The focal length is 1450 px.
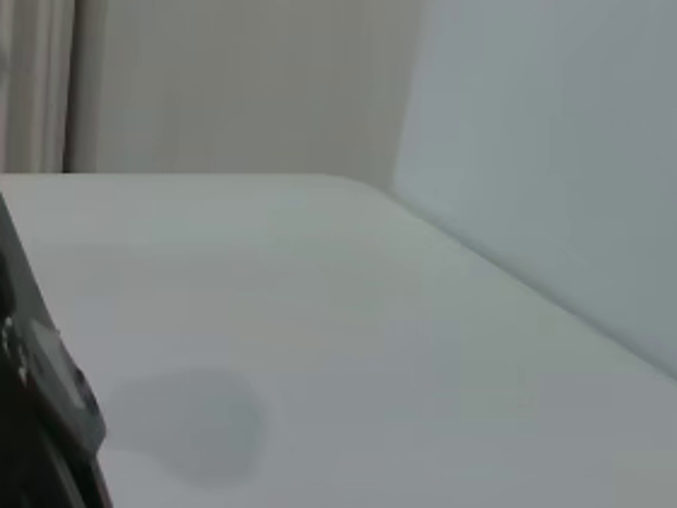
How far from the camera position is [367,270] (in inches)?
28.42

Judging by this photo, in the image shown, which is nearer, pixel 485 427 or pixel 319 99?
pixel 485 427

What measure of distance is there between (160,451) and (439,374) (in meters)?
0.149

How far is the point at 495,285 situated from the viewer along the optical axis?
73.2 cm

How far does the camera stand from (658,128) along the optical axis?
657mm

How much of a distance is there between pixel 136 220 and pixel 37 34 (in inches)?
34.22

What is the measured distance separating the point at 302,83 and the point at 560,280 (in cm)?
37.2

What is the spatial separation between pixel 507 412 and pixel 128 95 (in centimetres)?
89.2

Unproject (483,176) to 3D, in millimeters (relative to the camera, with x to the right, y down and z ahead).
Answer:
(77, -41, 786)

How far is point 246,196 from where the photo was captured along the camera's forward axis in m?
0.815

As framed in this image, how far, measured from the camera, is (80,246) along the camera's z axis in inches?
27.32

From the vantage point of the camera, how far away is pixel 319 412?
55.5 cm

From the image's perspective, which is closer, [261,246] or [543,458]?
[543,458]

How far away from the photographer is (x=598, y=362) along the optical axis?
65.0 centimetres

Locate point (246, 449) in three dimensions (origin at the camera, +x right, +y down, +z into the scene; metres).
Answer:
(-0.032, 0.069, 0.517)

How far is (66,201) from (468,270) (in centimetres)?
21.2

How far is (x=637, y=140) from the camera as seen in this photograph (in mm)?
669

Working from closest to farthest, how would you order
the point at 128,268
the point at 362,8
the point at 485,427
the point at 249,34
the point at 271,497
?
the point at 271,497 → the point at 485,427 → the point at 128,268 → the point at 362,8 → the point at 249,34

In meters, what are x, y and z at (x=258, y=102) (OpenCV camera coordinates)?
(-0.061, -0.117, 1.114)

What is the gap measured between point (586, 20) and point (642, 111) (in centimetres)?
6.2

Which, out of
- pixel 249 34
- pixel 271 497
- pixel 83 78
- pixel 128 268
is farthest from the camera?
pixel 83 78

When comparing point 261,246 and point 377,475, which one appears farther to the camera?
point 261,246

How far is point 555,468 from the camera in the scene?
1.775 ft
